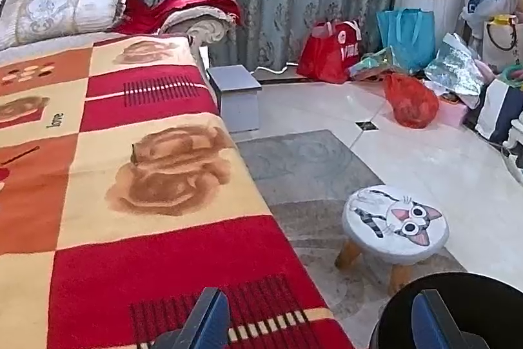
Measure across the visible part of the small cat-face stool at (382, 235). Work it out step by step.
Physical size ≈ 22.8 cm
Edges: (342, 215), (427, 258)
Apparent size = √((427 − 342)² + (258 − 215)²) = 95 px
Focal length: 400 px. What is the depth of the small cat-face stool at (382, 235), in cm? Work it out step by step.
Depth = focal length × physical size / apparent size = 400 × 22.8 / 95 = 96.0 cm
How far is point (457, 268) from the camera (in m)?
1.097
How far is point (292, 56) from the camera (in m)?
2.264
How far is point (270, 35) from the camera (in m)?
2.136
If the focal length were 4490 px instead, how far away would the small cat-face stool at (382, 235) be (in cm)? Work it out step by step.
Depth = focal length × physical size / apparent size = 4490 × 22.8 / 95 = 1077.6 cm
